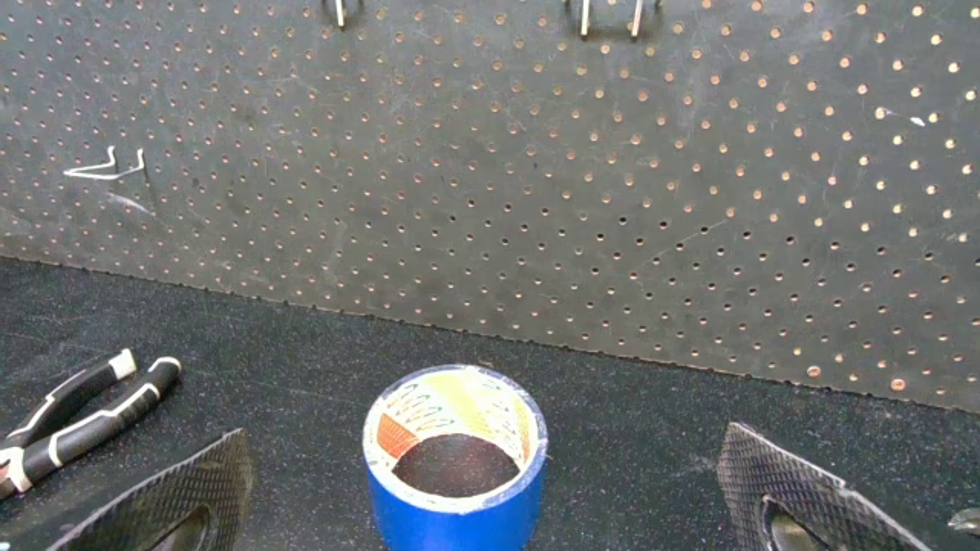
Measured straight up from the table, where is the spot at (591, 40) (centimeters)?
20.9

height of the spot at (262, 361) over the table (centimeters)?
0.0

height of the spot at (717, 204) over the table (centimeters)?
12.0

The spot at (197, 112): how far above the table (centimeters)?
14.8

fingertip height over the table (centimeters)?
15.9

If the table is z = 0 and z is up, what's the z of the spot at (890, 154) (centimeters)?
15.8

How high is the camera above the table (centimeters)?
23.6

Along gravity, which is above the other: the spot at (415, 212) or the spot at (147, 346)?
spot at (415, 212)

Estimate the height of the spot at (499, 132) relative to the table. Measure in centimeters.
15.2

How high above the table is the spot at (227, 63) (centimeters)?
18.4

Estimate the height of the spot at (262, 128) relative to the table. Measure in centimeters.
14.1

